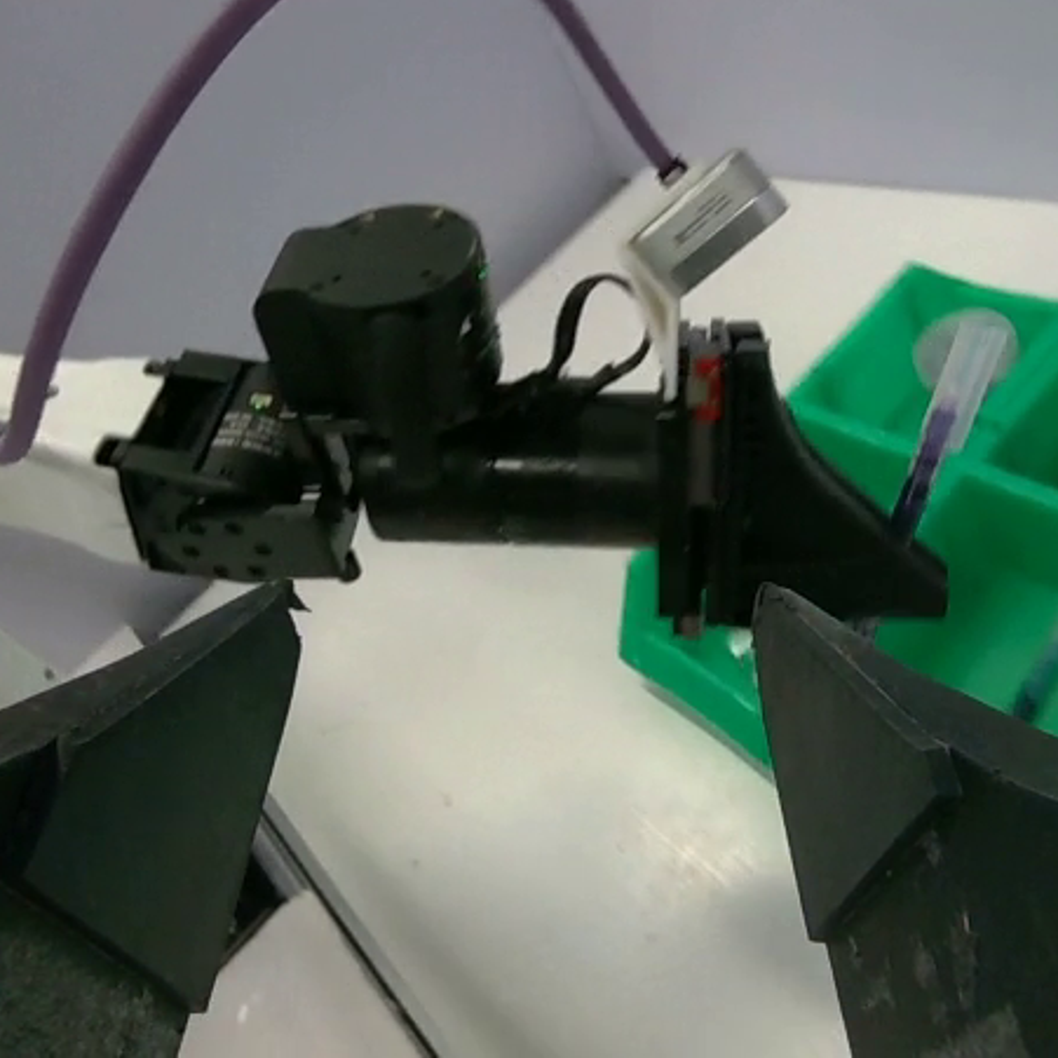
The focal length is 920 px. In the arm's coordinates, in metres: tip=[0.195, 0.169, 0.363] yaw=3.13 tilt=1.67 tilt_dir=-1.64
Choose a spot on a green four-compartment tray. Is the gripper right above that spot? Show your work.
Green four-compartment tray: pixel (1023, 543)
Spot straight below the gripper: below the image
Gap right in the image: about 0.118 m
Gap up in the image: about 0.223 m
Image right, in the arm's axes = (cos(yaw), sin(yaw)) = (cos(3.13), sin(3.13)) = (-1.000, 0.012)
Image up, in the arm's axes = (-sin(yaw), cos(yaw)) = (-0.012, -1.000)
Move = gap right * image right + gap up * image up = 0.118 * (-1.000, 0.012) + 0.223 * (-0.012, -1.000) = (-0.121, -0.222) m
New position = tip + move = (0.195, 0.169) + (-0.121, -0.222) = (0.074, -0.053) m
Length of the move = sqrt((-0.121)^2 + (-0.222)^2) = 0.253 m
Lined up (within 0.02 m)? 0.253 >= 0.02, so no
